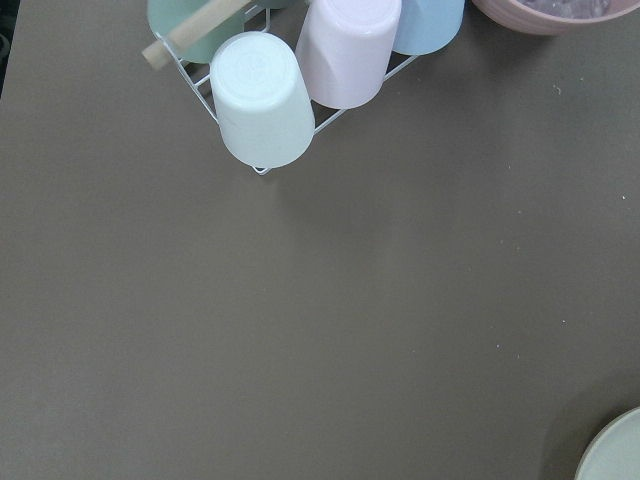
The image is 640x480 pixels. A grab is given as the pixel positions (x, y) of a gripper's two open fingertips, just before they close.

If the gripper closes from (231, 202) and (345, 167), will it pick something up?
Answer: No

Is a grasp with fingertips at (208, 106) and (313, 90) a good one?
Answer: Yes

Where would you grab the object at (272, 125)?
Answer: [[204, 121], [319, 85]]

